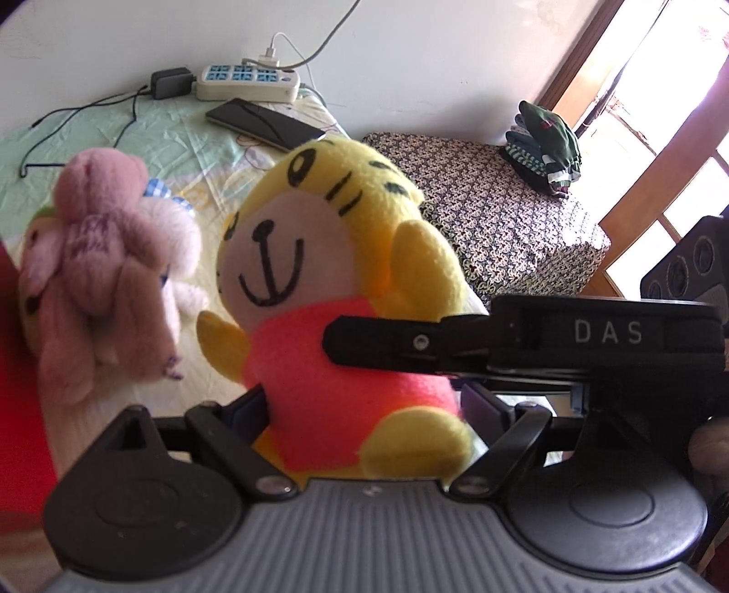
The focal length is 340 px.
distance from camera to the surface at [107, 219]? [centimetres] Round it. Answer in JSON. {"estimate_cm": 15}
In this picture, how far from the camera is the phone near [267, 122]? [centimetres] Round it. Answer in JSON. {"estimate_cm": 40}
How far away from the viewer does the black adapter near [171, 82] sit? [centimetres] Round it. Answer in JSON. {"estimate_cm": 37}
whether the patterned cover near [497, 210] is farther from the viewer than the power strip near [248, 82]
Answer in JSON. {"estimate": true}
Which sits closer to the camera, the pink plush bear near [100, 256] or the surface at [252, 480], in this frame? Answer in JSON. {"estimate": "surface at [252, 480]"}
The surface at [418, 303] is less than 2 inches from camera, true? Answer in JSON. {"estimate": false}
